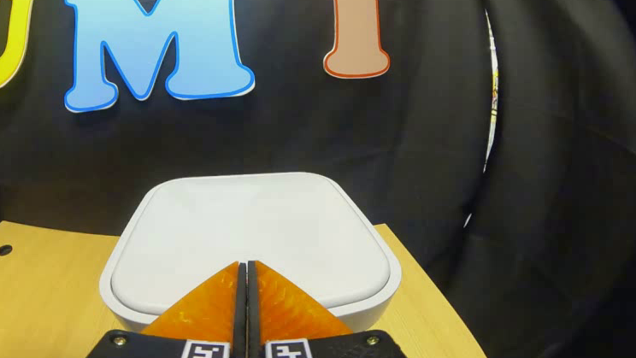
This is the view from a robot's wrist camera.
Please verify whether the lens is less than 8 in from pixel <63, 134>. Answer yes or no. no
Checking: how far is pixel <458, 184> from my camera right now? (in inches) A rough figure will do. Pixel <458, 184> is at a depth of 23 in.
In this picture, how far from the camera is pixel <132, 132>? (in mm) The z-distance from the camera to pixel <132, 132> is 381 mm.
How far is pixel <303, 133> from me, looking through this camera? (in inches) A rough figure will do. Pixel <303, 133> appears at a camera distance of 19 in.
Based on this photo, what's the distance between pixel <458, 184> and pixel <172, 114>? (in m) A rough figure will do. The estimated distance from pixel <172, 114> to pixel <458, 184> is 0.61 m.
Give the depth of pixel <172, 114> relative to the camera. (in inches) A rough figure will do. From where the picture was taken, pixel <172, 114> is about 15 in away.
